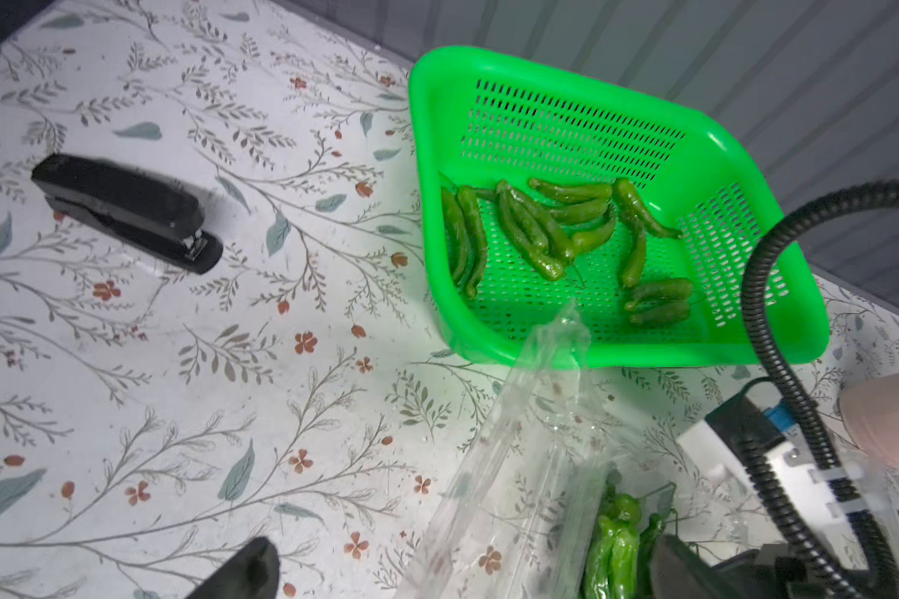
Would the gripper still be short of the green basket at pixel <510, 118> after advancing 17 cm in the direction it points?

Yes.

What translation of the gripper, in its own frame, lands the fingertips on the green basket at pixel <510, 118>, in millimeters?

47 mm to the right, 94 mm up, 351 mm forward.

